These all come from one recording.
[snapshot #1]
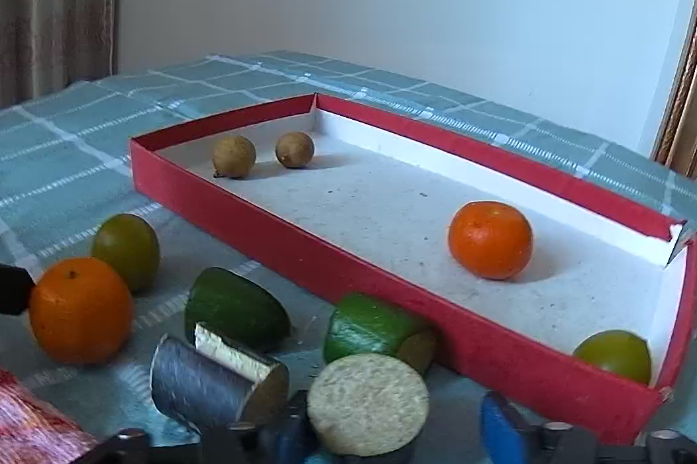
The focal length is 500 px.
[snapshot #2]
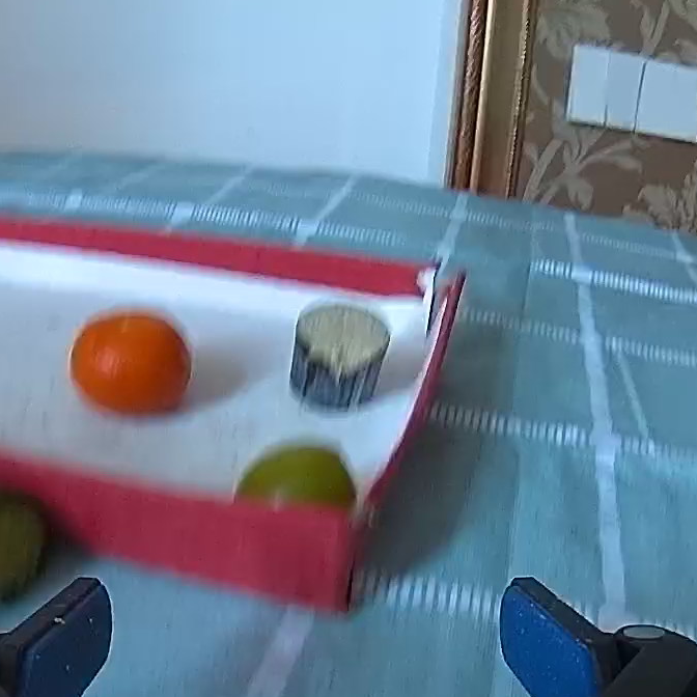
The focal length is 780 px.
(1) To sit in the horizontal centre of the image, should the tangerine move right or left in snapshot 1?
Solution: Left
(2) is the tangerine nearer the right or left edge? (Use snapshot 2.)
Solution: Left
